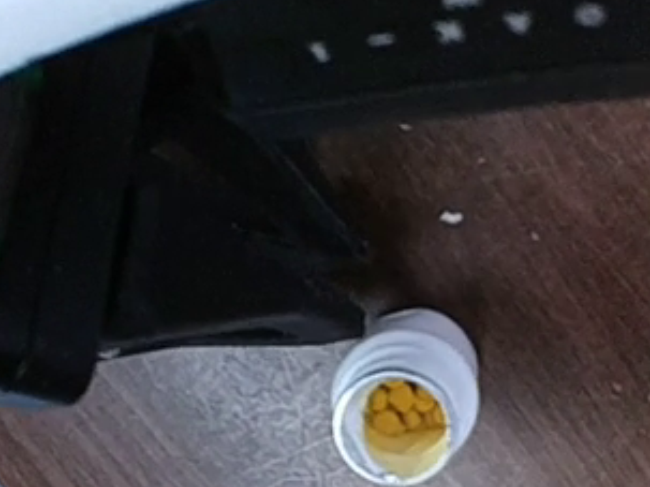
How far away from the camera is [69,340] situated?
0.077m

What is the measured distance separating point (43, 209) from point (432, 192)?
0.107 meters

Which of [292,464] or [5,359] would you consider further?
[292,464]

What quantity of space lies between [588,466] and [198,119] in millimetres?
124

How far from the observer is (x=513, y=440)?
169mm

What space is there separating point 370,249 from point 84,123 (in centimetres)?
9.7

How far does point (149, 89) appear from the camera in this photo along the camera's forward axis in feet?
0.359

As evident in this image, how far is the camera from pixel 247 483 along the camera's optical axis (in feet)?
0.602

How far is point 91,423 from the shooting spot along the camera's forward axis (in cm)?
19.2

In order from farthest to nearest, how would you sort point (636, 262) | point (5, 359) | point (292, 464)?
point (292, 464) → point (636, 262) → point (5, 359)

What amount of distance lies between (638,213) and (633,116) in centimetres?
2.3

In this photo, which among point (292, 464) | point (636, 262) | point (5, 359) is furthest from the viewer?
point (292, 464)

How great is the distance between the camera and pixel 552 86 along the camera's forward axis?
0.173ft

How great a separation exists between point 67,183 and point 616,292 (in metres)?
0.128

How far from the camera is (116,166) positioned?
8.7 cm

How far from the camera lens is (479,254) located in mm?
168

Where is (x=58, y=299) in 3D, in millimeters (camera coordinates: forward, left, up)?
(78, 30, -6)

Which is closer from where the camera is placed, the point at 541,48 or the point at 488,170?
the point at 541,48

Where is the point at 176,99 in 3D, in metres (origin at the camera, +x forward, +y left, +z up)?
(0.113, 0.024, 0.023)

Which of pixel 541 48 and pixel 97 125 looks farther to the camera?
pixel 97 125

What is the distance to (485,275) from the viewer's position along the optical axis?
168 millimetres

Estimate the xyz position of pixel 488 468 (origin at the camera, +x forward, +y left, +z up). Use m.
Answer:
(0.171, -0.040, -0.056)

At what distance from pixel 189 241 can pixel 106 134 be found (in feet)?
0.063
